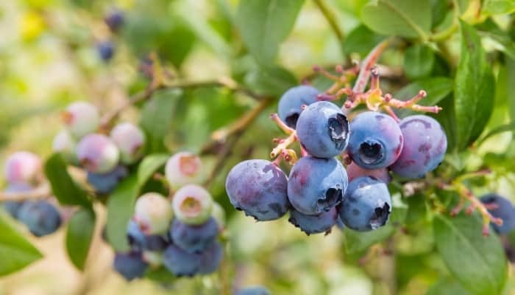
Roughly how far is the unripe pink blueberry near 367,172 from the cluster of blueberries near 327,174 in the actual scene (cm)? Leave out the unit.
2.0
How far off is the ripe blue blueberry near 258,189 from the green leaf near 471,88 (cm)? Leave out the unit.
7.9
Depth check: is the unripe pink blueberry near 367,172 in front of the spot at pixel 27,183 from the camera's point of view? (yes/no)
yes
how far apart the spot at pixel 71,125 and the spot at pixel 443,175
Measure in cm. Leave out the unit.
12.4
